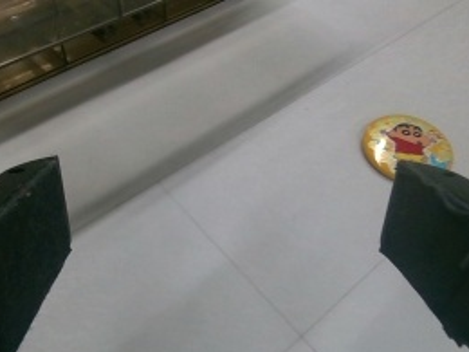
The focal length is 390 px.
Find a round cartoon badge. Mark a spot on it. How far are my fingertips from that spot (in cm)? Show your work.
Where the fingertips would meet: at (217, 199), depth ≈ 10.8 cm
Round cartoon badge: at (403, 139), depth ≈ 19.6 cm
Forward = object depth − fingertip depth = 19.6 − 10.8 = 8.8 cm
Right of the fingertips ≈ 9.7 cm
Down from the fingertips ≈ -3.4 cm
Distance = √(forward² + right² + down²) = √(8.8² + 9.7² + (-3.4)²) = 13.5 cm
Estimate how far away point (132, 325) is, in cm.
14.7
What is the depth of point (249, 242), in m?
0.168
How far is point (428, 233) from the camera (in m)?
0.081
